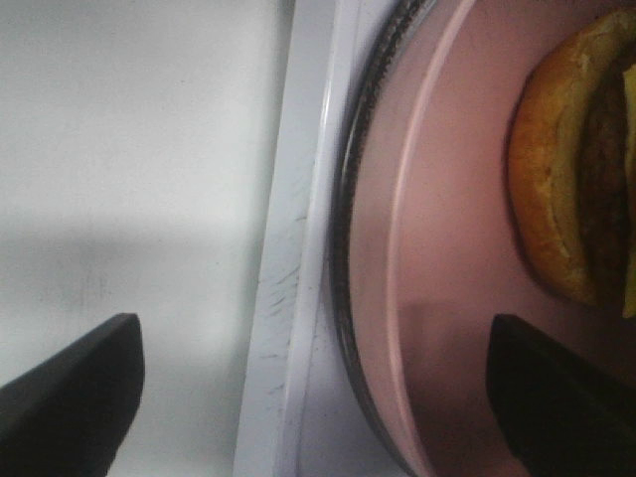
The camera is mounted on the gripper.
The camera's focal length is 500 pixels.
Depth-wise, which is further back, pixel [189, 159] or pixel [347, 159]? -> pixel [189, 159]
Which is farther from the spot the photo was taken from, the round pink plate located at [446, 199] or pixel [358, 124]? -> round pink plate located at [446, 199]
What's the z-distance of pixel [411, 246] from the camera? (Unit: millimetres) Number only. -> 163
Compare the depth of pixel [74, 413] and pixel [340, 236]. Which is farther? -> pixel [340, 236]
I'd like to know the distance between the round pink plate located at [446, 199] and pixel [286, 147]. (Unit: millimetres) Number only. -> 57
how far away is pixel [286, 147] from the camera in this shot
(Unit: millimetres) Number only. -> 158
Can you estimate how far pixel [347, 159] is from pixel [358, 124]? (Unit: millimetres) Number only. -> 10
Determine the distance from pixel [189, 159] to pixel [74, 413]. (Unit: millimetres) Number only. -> 105
